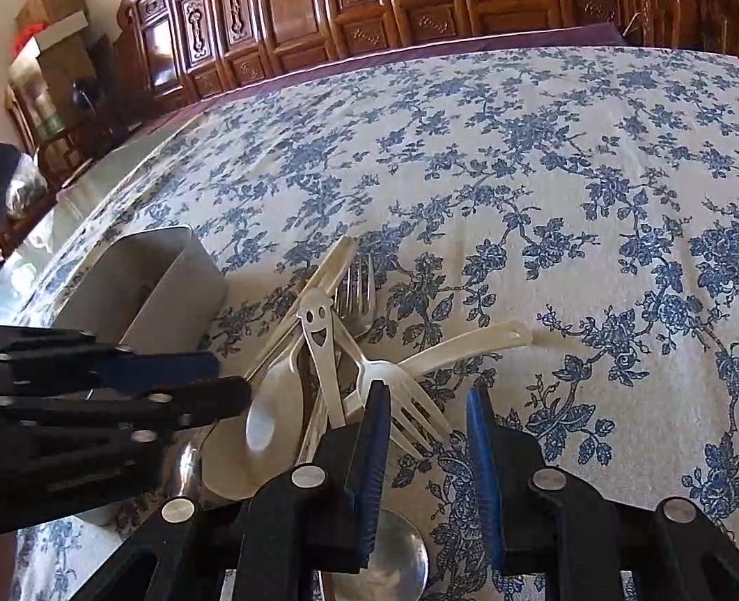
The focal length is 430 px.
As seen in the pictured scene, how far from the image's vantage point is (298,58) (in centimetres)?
130.2

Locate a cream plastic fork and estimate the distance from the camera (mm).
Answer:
[409,378], 182 mm

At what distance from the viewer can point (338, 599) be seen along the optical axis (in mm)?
142

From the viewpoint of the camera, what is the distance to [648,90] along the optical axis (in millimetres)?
350

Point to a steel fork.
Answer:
[353,288]

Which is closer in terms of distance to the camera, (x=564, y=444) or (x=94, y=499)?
(x=94, y=499)

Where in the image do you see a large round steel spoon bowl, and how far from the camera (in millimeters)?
(385,573), 145 millimeters

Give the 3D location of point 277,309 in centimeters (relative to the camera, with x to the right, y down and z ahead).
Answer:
(-6.1, 0.6, 27.8)

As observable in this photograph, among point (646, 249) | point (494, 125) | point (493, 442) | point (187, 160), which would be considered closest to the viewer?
point (493, 442)

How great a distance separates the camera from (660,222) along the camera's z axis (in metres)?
0.22

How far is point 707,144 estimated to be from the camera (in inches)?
10.31

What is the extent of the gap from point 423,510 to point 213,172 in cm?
47.7

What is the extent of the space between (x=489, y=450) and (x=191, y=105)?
185.0cm

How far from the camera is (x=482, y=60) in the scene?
20.61 inches

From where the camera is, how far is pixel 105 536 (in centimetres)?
19.4

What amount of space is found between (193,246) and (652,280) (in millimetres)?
287

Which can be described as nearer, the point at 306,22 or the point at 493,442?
the point at 493,442

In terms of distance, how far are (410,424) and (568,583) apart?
0.443ft

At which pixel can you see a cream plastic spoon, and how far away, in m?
(262, 427), 0.187 m

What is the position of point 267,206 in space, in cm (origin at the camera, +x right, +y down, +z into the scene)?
(-9.7, -8.6, 38.6)

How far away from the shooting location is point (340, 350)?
216mm
